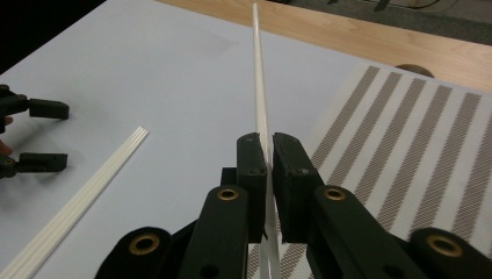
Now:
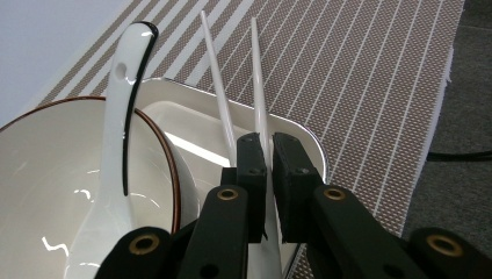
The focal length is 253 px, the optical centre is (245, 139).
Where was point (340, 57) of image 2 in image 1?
out of view
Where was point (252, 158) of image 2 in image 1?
on the gripper
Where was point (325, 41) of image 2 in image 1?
out of view
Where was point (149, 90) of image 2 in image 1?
hidden
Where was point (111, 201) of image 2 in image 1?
out of view
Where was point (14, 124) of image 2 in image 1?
out of view
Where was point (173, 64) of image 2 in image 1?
[439, 214]
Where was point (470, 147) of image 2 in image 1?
out of view
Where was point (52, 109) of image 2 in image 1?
out of view
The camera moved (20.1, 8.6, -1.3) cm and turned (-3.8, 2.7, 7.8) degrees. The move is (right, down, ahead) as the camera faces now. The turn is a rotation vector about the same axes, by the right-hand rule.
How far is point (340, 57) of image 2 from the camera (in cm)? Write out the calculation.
Same point in image 1: out of view, so can't triangulate
Estimated depth ≈ 17.6 cm
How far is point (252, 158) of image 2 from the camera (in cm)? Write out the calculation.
Same point in image 1: it moves with the camera, so can't triangulate
Estimated depth ≈ 8.5 cm
